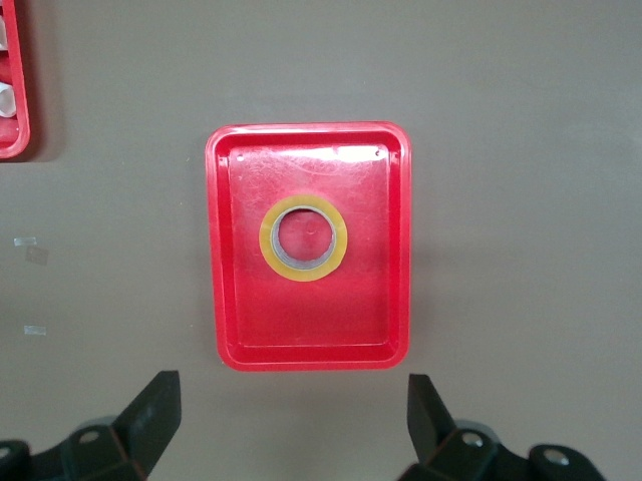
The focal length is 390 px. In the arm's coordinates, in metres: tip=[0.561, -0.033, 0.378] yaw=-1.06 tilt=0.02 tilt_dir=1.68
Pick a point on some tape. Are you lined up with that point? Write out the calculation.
Tape: at (295, 270)
Going straight down, the gripper lands at: (317, 254)
Offset right in the picture ≈ -0.027 m
Offset up in the picture ≈ -0.011 m
Picture right, in the arm's axes = (cos(yaw), sin(yaw)) = (cos(-1.06), sin(-1.06)) = (0.489, -0.872)
Picture up, in the arm's axes = (-sin(yaw), cos(yaw)) = (0.872, 0.489)
Move = offset right · picture right + offset up · picture up = -0.027 · (0.489, -0.872) + (-0.011) · (0.872, 0.489) = (-0.023, 0.018) m
New position = tip + move = (0.561, -0.033) + (-0.023, 0.018) = (0.538, -0.015) m
Length of the move = √((-0.023)² + 0.018²) = 0.029 m
Lined up (within 0.02 m)? 0.029 ≥ 0.02, so no
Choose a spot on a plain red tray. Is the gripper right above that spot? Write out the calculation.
Plain red tray: at (344, 320)
Going straight down, the gripper lands at: (317, 254)
Offset right in the picture ≈ 0.038 m
Offset up in the picture ≈ -0.094 m
Picture right, in the arm's axes = (cos(yaw), sin(yaw)) = (cos(-1.06), sin(-1.06)) = (0.489, -0.872)
Picture up, in the arm's axes = (-sin(yaw), cos(yaw)) = (0.872, 0.489)
Move = offset right · picture right + offset up · picture up = 0.038 · (0.489, -0.872) + (-0.094) · (0.872, 0.489) = (-0.063, -0.079) m
New position = tip + move = (0.561, -0.033) + (-0.063, -0.079) = (0.498, -0.112) m
Length of the move = √((-0.063)² + (-0.079)²) = 0.101 m
Lined up (within 0.02 m)? 0.101 ≥ 0.02, so no
